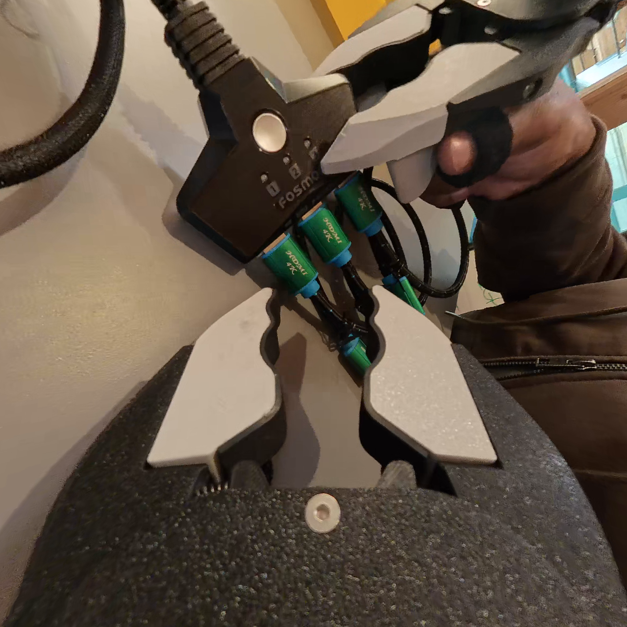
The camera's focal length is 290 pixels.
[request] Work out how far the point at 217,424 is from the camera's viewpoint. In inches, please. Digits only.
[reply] 3
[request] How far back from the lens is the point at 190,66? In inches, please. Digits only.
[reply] 4
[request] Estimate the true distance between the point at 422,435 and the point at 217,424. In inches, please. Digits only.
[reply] 2
